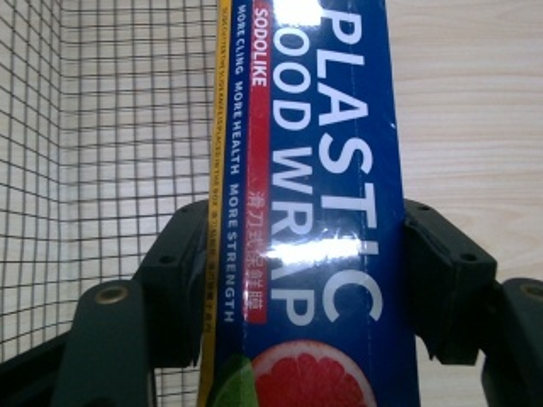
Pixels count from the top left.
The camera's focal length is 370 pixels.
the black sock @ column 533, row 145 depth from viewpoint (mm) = not in frame
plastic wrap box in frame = yes
